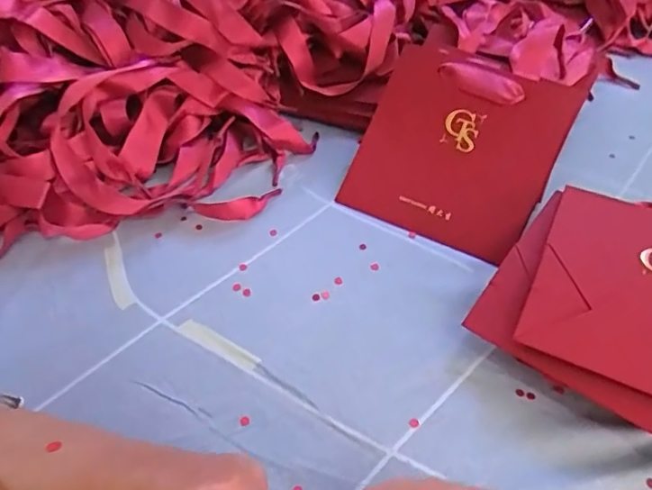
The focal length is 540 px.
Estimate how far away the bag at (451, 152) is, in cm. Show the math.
Edge pixels: (336, 201), (598, 67)
Real size: about 22.5 cm
Size in pixels = sqrt((598 - 336)^2 + (201 - 67)^2) = 294 px
Distance from the camera = focal length * real size / size in pixels = 540 * 22.5 / 294 = 41.3 cm
